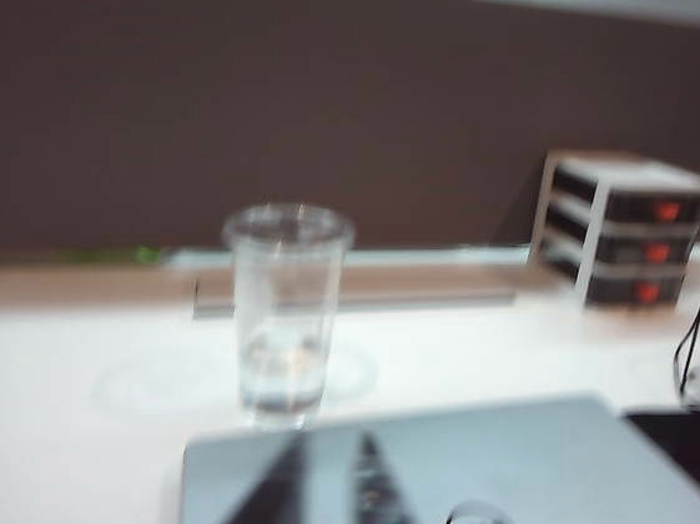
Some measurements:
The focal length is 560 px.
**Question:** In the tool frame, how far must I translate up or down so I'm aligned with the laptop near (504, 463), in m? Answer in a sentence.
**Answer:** In the gripper's own frame, the vertical correction needed to align with the laptop near (504, 463) is 0.245 meters down.

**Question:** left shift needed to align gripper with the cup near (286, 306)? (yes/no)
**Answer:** yes

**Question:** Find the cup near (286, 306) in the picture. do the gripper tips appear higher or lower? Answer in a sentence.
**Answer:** In the picture, the gripper tips appear lower than the cup near (286, 306).

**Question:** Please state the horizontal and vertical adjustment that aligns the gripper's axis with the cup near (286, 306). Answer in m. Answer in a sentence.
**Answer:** The alignment correction needed for the cup near (286, 306) in gripper coordinates is 0.065 meters to the left and 0.161 meters down.

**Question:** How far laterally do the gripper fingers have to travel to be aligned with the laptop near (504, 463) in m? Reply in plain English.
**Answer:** 0.084 meters to the right to line up with the laptop near (504, 463).

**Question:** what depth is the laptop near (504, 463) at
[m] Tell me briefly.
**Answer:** Estimated at 0.382 meters.

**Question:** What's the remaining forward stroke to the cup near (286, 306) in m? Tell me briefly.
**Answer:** Approximately 0.253 meters.

